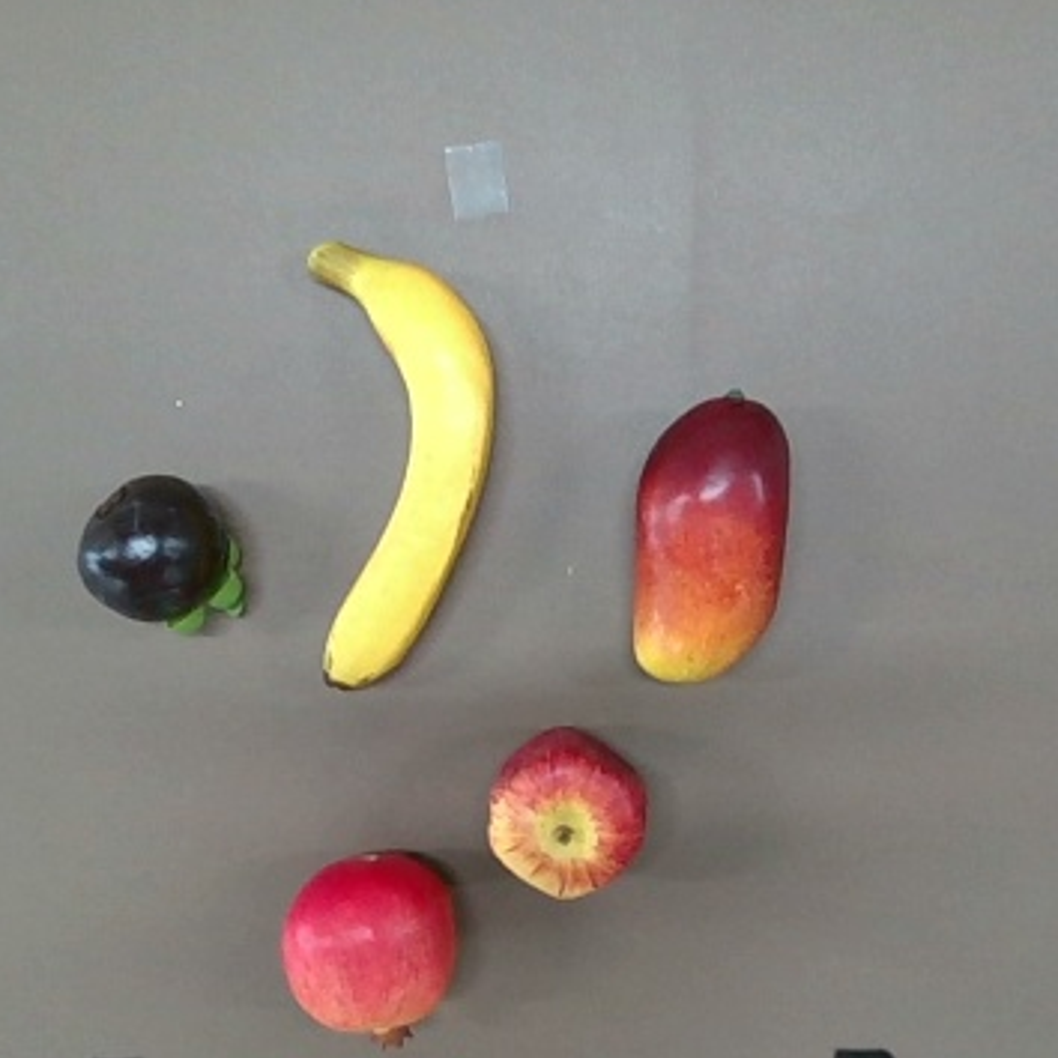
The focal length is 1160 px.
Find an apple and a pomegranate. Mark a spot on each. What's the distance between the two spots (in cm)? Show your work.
Apple: pixel (563, 811), depth ≈ 48.3 cm
Pomegranate: pixel (375, 942), depth ≈ 49.2 cm
Gap in the image plane ≈ 9.9 cm
Depth gap = 49.2 − 48.3 = 0.9 cm
Straight-line distance = √(gap in the image plane² + depth gap²) = √(9.9² + 0.9²) = 9.9 cm
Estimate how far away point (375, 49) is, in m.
0.483
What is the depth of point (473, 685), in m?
0.534
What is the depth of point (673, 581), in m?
0.473
